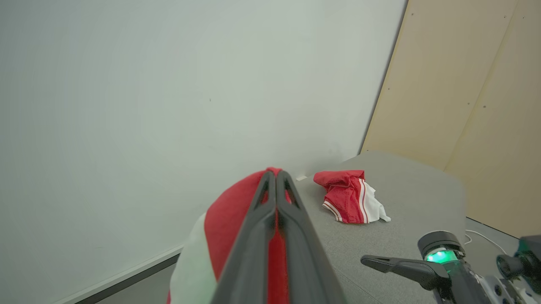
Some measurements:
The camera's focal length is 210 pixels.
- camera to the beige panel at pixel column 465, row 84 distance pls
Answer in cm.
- approx. 121.5 cm
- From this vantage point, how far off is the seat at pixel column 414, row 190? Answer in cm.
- approx. 77.0 cm
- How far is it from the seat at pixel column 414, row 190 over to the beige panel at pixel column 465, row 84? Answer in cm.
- approx. 99.2 cm
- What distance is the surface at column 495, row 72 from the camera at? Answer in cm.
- approx. 110.6 cm
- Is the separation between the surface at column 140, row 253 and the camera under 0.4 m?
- no
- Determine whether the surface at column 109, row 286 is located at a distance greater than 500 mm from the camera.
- yes
